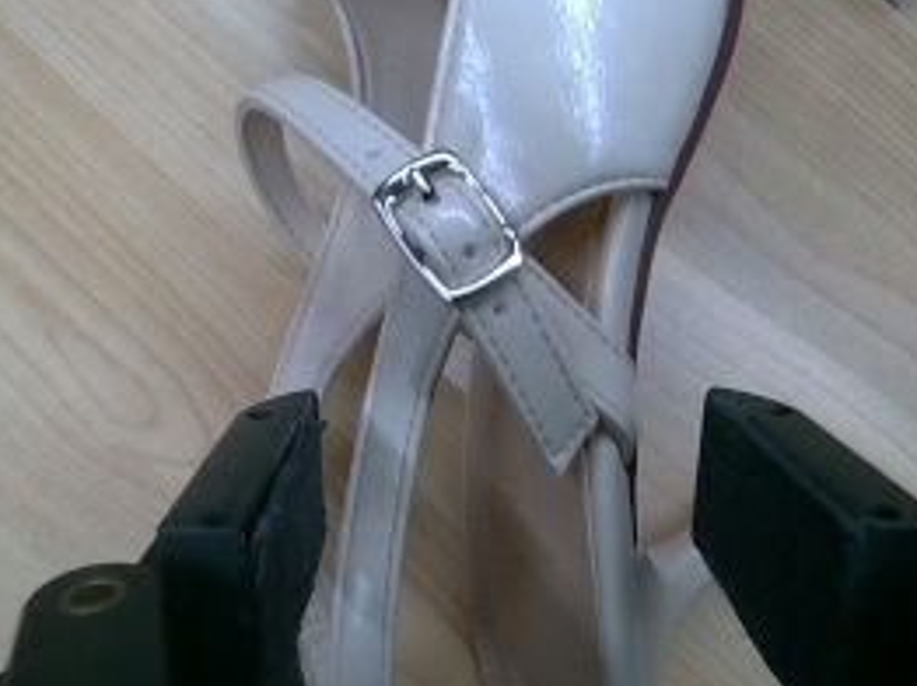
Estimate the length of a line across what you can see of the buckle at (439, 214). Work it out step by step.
True size ~ 1.8 cm
Opposite edges: (406, 164), (488, 286)
Size in the image = sqrt((488 - 406)**2 + (286 - 164)**2) = 147 px
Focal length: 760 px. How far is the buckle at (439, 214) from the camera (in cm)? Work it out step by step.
Depth = focal length * true size / size in the image = 760 * 1.8 / 147 = 9.3 cm
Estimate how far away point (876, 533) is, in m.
0.07
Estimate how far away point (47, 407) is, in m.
0.16
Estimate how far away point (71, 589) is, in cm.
6.7
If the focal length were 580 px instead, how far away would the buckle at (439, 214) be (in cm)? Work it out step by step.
Depth = focal length * true size / size in the image = 580 * 1.8 / 147 = 7.1 cm
